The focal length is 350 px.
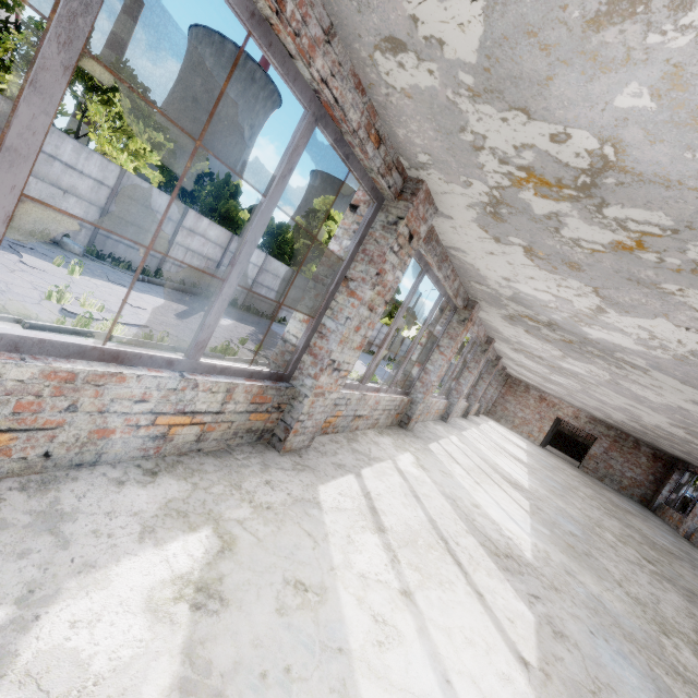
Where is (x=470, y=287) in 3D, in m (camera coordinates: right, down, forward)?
(2.31, -1.17, 6.62)

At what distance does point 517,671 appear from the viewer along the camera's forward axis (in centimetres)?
250

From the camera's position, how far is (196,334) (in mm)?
2643

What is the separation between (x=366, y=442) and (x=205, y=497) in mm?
3369

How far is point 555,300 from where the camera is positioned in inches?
192

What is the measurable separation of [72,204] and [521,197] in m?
16.5

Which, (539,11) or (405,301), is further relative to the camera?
(405,301)

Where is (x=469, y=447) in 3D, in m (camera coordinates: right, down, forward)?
(3.33, 2.73, 9.66)

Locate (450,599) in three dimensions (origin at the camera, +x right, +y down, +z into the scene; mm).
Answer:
(844, 2072, 2889)

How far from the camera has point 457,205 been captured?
3650mm

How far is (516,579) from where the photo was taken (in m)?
3.79

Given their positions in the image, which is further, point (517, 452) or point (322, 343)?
point (517, 452)

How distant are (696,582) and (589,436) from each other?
23.8 metres

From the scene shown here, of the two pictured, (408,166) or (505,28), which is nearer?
(505,28)

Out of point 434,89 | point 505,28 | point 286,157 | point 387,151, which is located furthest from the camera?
point 387,151

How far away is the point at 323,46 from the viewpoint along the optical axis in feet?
7.15

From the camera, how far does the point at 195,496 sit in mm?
2512

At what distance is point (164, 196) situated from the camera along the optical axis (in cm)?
1574

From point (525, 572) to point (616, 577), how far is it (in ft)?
9.40

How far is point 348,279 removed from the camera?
3701 millimetres

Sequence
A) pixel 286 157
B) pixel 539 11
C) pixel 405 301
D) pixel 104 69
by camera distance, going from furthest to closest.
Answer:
pixel 104 69 → pixel 405 301 → pixel 286 157 → pixel 539 11

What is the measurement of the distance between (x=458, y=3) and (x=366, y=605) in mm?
3464

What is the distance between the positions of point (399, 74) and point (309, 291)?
214 cm
